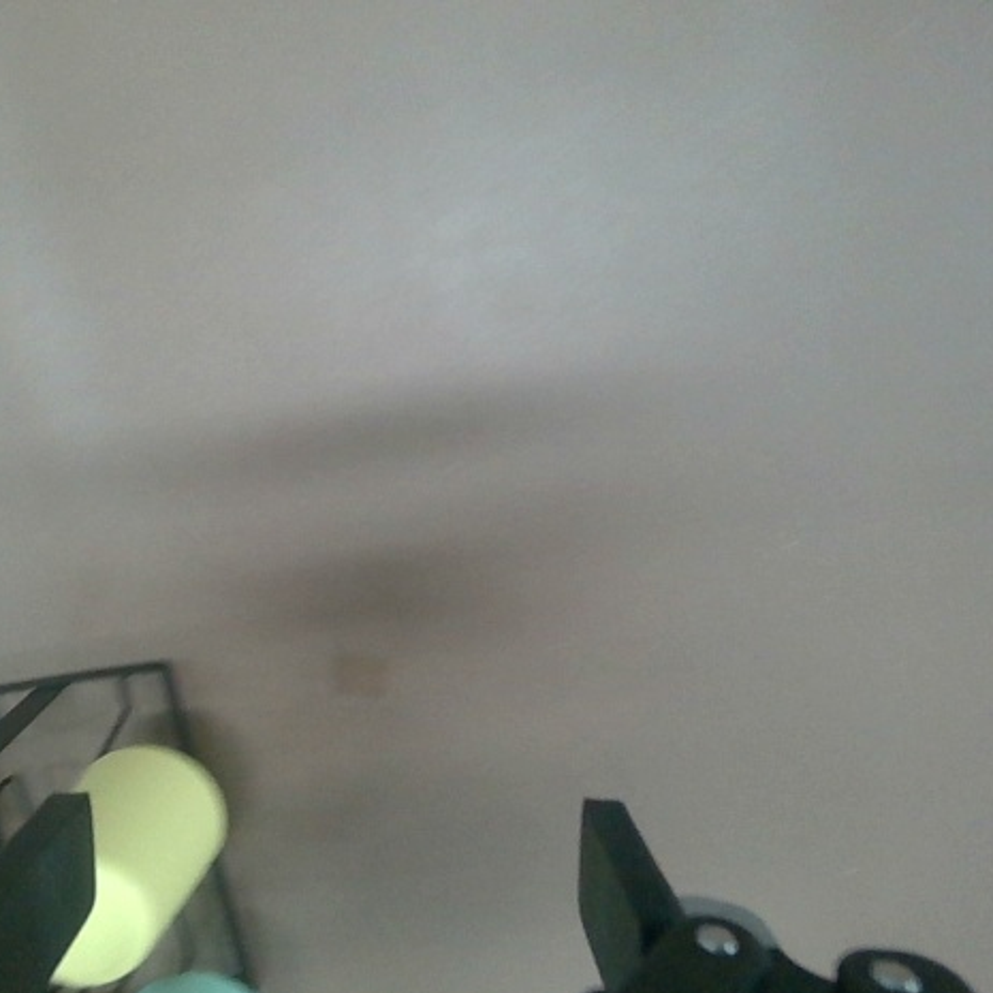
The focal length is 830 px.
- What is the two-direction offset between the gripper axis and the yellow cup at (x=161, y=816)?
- Left by 94 millimetres; down by 97 millimetres.
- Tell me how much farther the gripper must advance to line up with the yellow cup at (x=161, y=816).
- 193 millimetres.
